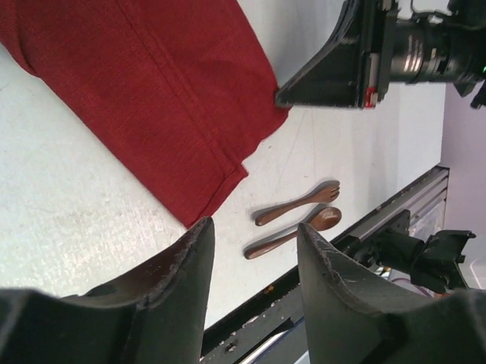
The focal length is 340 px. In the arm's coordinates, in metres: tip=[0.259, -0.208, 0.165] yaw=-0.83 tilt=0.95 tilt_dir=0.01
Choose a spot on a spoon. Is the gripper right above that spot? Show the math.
Spoon: at (327, 217)
Where the gripper would land: (119, 178)
Error right in the picture ~ 0.264 m
Error up in the picture ~ -0.087 m
Picture right, in the arm's axes = (cos(yaw), sin(yaw)) = (cos(-0.83), sin(-0.83)) = (0.675, -0.738)
Picture up, in the arm's axes = (-sin(yaw), cos(yaw)) = (0.738, 0.675)
Move = error right * picture right + error up * picture up = 0.264 * (0.675, -0.738) + (-0.087) * (0.738, 0.675) = (0.114, -0.254) m
New position = tip + move = (0.259, -0.208) + (0.114, -0.254) = (0.373, -0.462) m
Distance to move = sqrt(0.114**2 + (-0.254)**2) = 0.278 m
Lined up (within 0.02 m)? 0.278 >= 0.02, so no
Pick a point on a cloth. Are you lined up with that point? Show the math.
Cloth: at (154, 66)
Where the gripper would land: (119, 178)
Error right in the picture ~ 0.031 m
Error up in the picture ~ 0.086 m
Picture right, in the arm's axes = (cos(yaw), sin(yaw)) = (cos(-0.83), sin(-0.83)) = (0.675, -0.738)
Picture up, in the arm's axes = (-sin(yaw), cos(yaw)) = (0.738, 0.675)
Move = error right * picture right + error up * picture up = 0.031 * (0.675, -0.738) + 0.086 * (0.738, 0.675) = (0.084, 0.035) m
New position = tip + move = (0.259, -0.208) + (0.084, 0.035) = (0.343, -0.173) m
Distance to move = sqrt(0.084**2 + 0.035**2) = 0.091 m
Lined up (within 0.02 m)? 0.091 >= 0.02, so no
